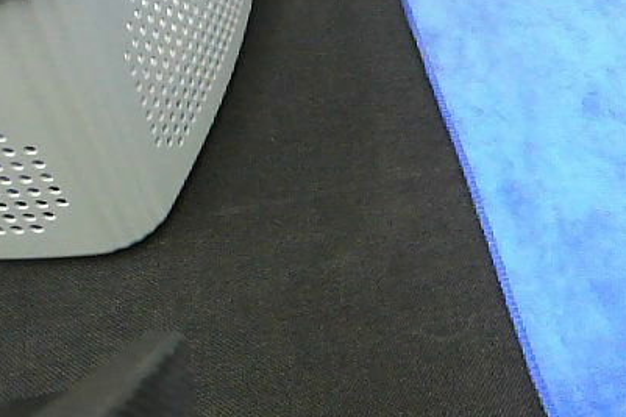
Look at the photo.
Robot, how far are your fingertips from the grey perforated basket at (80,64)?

0.283 m.

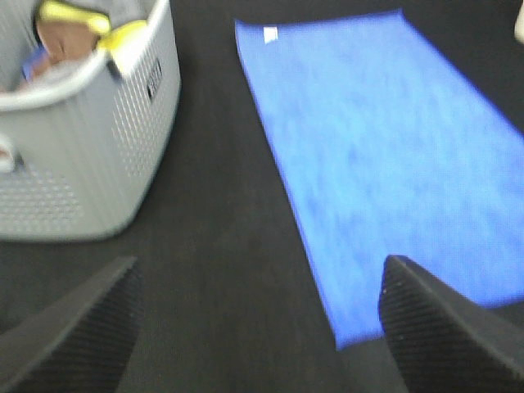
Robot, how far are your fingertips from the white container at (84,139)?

0.283 m.

